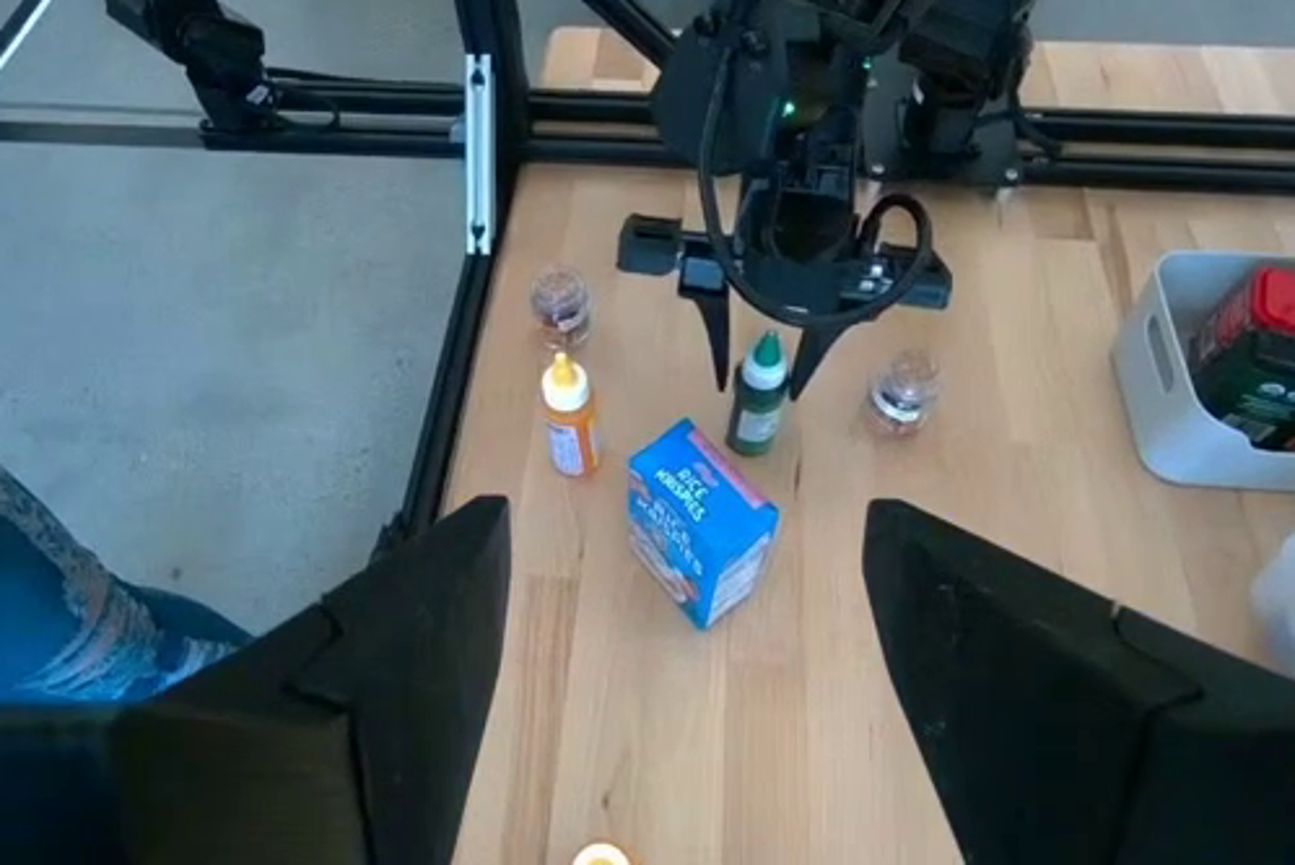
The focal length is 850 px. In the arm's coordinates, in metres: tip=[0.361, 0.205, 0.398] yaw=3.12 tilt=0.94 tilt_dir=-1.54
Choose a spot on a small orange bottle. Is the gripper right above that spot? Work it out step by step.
Small orange bottle: pixel (564, 385)
Going straight down, the gripper lands at: (688, 845)
Offset right in the picture ≈ -0.063 m
Offset up in the picture ≈ 0.232 m
Picture right, in the arm's axes = (cos(yaw), sin(yaw)) = (cos(3.12), sin(3.12)) = (-1.000, 0.022)
Picture up, in the arm's axes = (-sin(yaw), cos(yaw)) = (-0.022, -1.000)
Move = offset right · picture right + offset up · picture up = -0.063 · (-1.000, 0.022) + 0.232 · (-0.022, -1.000) = (0.058, -0.233) m
New position = tip + move = (0.361, 0.205) + (0.058, -0.233) = (0.419, -0.028) m
Distance to move = √(0.058² + (-0.233)²) = 0.240 m
Lined up (within 0.02 m)? 0.240 ≥ 0.02, so no
